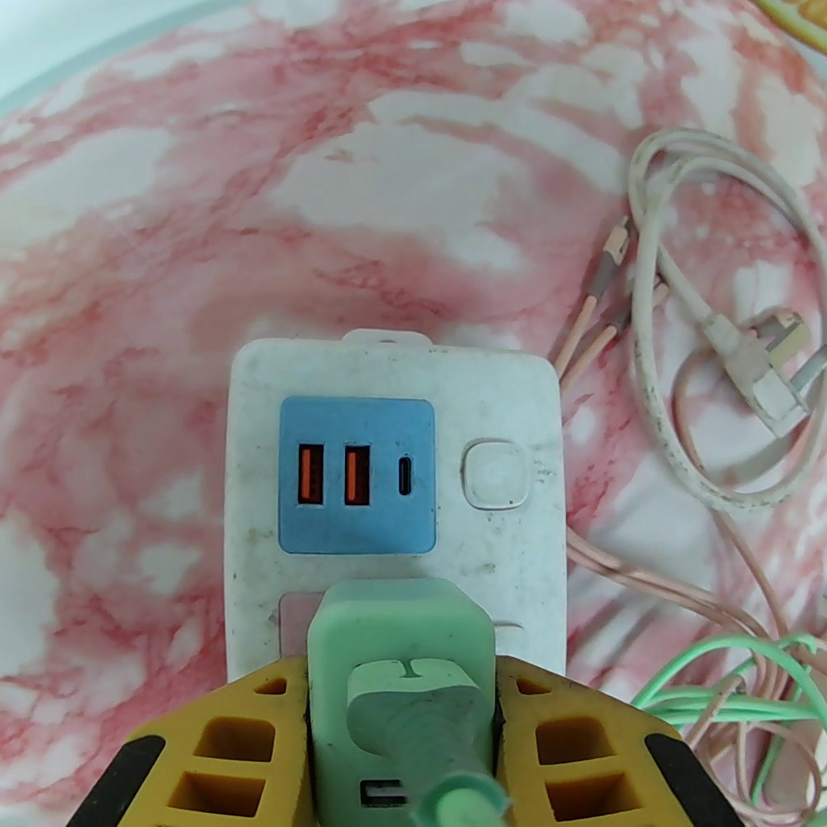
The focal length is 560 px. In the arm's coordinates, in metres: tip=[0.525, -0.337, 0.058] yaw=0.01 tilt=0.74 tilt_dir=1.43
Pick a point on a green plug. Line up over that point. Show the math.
Green plug: pixel (400, 634)
Going straight down, the gripper lands at: (370, 665)
Gap right in the image ≈ 0.000 m
Gap up in the image ≈ 0.009 m
Image right, in the arm's axes = (cos(yaw), sin(yaw)) = (cos(0.01), sin(0.01)) = (1.000, 0.010)
Image up, in the arm's axes = (-sin(yaw), cos(yaw)) = (-0.010, 1.000)
Move = gap right * image right + gap up * image up = 0.000 * (1.000, 0.010) + 0.009 * (-0.010, 1.000) = (0.000, 0.009) m
New position = tip + move = (0.525, -0.337) + (0.000, 0.009) = (0.525, -0.328) m
Distance to move = sqrt(0.000^2 + 0.009^2) = 0.009 m
Lined up before the move (within 0.02 m)? 0.009 < 0.02, so yes
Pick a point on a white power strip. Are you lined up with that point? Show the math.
White power strip: pixel (502, 397)
Going straight down, the gripper lands at: (370, 665)
Gap right in the image ≈ 0.033 m
Gap up in the image ≈ 0.056 m
Image right, in the arm's axes = (cos(yaw), sin(yaw)) = (cos(0.01), sin(0.01)) = (1.000, 0.010)
Image up, in the arm's axes = (-sin(yaw), cos(yaw)) = (-0.010, 1.000)
Move = gap right * image right + gap up * image up = 0.033 * (1.000, 0.010) + 0.056 * (-0.010, 1.000) = (0.032, 0.056) m
New position = tip + move = (0.525, -0.337) + (0.032, 0.056) = (0.557, -0.281) m
Distance to move = sqrt(0.032^2 + 0.056^2) = 0.064 m
Lined up (within 0.02 m)? 0.064 >= 0.02, so no
